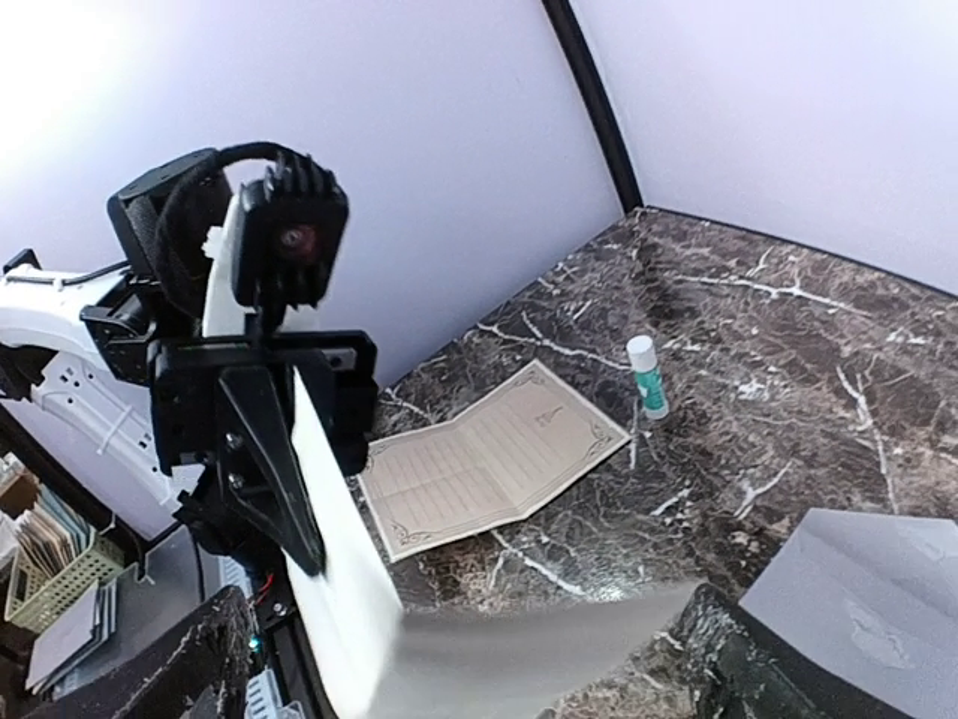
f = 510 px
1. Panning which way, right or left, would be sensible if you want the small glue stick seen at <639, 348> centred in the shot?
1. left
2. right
2
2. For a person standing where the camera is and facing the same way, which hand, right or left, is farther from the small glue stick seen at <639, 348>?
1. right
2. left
2
